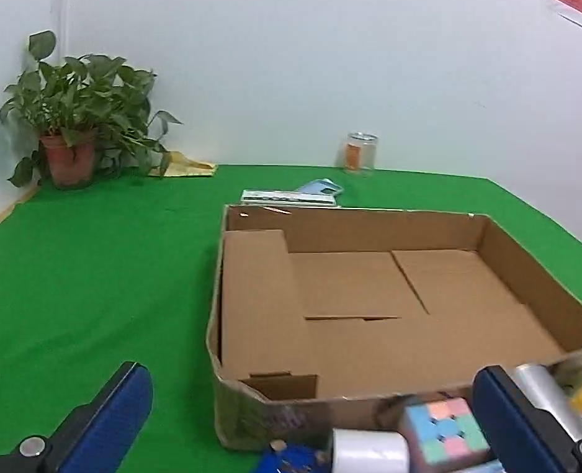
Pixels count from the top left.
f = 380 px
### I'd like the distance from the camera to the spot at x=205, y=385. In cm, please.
about 36 centimetres

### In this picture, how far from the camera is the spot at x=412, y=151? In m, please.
about 1.10 metres

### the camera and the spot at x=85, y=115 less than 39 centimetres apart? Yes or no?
no

